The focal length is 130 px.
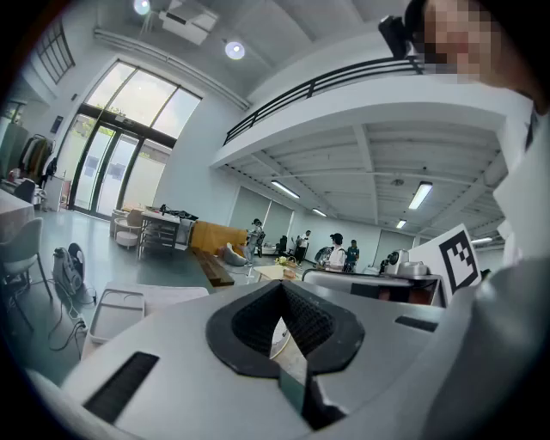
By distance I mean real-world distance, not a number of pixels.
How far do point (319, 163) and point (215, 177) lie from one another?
9.611 feet

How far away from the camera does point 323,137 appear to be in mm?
1608

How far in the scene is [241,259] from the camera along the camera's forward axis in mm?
3510

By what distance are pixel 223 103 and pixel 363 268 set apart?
7.910 metres

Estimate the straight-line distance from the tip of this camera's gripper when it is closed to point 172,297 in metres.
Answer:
0.794

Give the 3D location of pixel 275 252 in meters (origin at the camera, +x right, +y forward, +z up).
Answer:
(-0.105, 5.757, -1.520)

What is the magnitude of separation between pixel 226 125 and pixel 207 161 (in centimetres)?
135.2

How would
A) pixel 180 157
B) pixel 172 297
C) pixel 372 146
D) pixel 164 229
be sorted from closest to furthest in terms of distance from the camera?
pixel 172 297 → pixel 372 146 → pixel 164 229 → pixel 180 157

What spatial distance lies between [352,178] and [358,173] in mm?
625

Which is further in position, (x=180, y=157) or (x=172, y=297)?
(x=180, y=157)

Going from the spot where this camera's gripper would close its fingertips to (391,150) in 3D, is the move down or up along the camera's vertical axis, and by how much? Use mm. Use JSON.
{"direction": "up", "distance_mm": 950}

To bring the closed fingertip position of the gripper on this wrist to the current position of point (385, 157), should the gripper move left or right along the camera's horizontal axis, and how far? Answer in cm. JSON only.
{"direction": "right", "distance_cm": 153.1}

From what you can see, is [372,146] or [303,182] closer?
[372,146]

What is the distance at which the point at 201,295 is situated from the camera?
65.0cm

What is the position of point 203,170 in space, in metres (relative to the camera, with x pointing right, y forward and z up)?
(-2.114, 3.265, 1.370)

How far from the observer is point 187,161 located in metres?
2.921

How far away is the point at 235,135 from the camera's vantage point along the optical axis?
313.3 cm

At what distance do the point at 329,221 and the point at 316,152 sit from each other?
4.131 meters

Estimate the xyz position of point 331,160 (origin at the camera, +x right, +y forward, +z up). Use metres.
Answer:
(0.940, 2.075, 1.030)

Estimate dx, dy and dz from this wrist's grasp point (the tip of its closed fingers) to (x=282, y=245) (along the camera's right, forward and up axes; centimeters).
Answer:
(18.5, 531.7, -107.9)

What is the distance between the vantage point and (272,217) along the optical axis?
5405 mm

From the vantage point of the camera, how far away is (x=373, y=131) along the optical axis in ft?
3.746

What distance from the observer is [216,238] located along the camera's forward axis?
374.2 centimetres

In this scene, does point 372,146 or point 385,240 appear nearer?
point 372,146

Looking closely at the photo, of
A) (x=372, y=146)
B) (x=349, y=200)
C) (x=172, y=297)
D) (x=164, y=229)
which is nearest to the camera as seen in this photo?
(x=172, y=297)

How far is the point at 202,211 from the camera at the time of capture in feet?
11.357

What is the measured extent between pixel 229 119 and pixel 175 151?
194.1 cm
